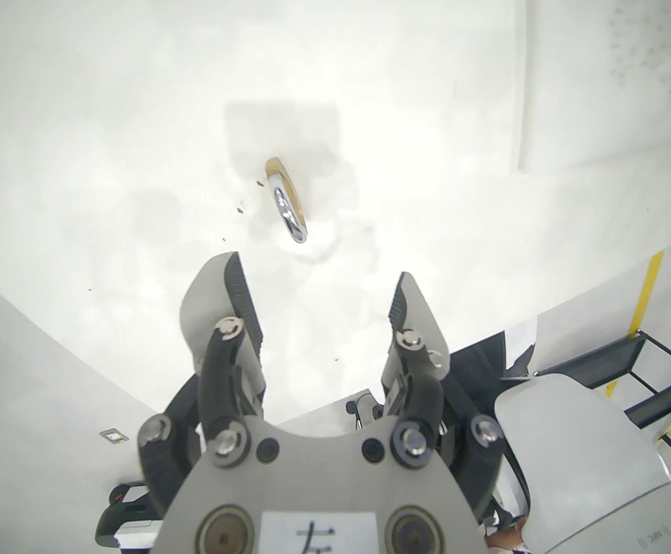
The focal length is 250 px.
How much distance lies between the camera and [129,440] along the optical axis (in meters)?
1.320

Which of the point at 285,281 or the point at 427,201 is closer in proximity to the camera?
the point at 427,201

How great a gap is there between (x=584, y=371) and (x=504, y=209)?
2.164 m

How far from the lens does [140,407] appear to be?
1.207 m

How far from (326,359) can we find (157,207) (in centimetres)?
20.7

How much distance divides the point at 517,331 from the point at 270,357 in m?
0.838

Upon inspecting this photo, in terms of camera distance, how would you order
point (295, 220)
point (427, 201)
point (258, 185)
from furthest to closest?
1. point (427, 201)
2. point (258, 185)
3. point (295, 220)

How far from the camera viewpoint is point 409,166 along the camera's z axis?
0.576 ft

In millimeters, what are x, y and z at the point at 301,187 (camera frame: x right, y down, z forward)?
(-17, -62, 174)

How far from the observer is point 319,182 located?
17.3 cm

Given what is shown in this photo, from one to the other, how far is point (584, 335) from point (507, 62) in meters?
2.080

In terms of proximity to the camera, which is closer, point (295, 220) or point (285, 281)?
point (295, 220)

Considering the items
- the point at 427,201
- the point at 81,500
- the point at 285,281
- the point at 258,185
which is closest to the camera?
the point at 258,185

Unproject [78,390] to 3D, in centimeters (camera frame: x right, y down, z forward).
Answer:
(-115.2, 52.6, 108.3)

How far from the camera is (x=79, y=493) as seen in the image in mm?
1528

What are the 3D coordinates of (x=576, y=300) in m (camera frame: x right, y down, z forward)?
(1.388, 0.131, 1.311)

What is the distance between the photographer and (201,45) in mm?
126

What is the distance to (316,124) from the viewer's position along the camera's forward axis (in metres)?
0.154

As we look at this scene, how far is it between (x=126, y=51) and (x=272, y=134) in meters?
0.087

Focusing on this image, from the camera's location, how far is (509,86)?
0.510ft

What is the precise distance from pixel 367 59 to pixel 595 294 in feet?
6.239

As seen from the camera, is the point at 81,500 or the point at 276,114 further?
the point at 81,500

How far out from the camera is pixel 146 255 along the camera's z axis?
7.17 inches
